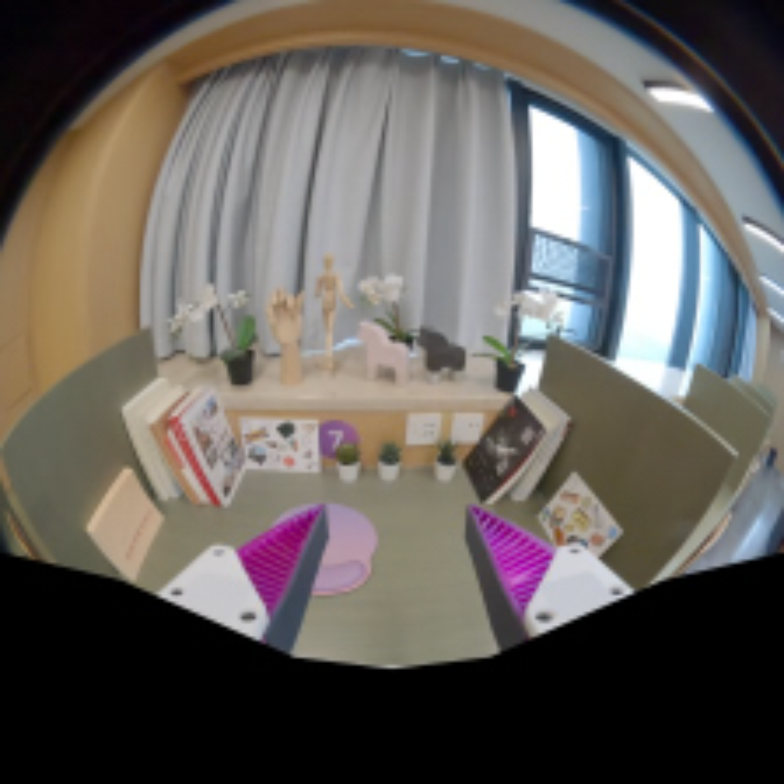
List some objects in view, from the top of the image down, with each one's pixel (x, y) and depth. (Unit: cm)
1. wooden mannequin figure: [330, 285]; 78.1 cm
2. white potted orchid: [386, 292]; 80.3 cm
3. white potted orchid: [523, 306]; 68.7 cm
4. wooden hand model: [285, 313]; 69.8 cm
5. pink elephant figurine: [376, 341]; 78.1 cm
6. white potted orchid: [239, 355]; 69.9 cm
7. black elephant figurine: [442, 355]; 79.5 cm
8. book: [134, 411]; 50.9 cm
9. book: [159, 418]; 52.7 cm
10. book: [554, 421]; 62.8 cm
11. book: [204, 432]; 59.5 cm
12. book: [176, 435]; 53.0 cm
13. colorful sticker card: [292, 446]; 75.7 cm
14. small potted plant: [390, 453]; 75.8 cm
15. small potted plant: [348, 456]; 74.7 cm
16. book: [498, 460]; 71.8 cm
17. small potted plant: [446, 463]; 78.7 cm
18. book: [572, 512]; 55.7 cm

